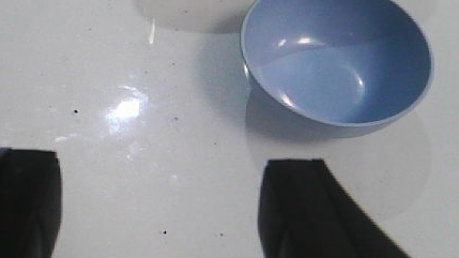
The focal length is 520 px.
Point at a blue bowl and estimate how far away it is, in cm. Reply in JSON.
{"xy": [338, 54], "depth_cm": 43.3}
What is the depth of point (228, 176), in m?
0.379
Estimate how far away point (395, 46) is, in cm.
40.4
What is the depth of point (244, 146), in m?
0.393
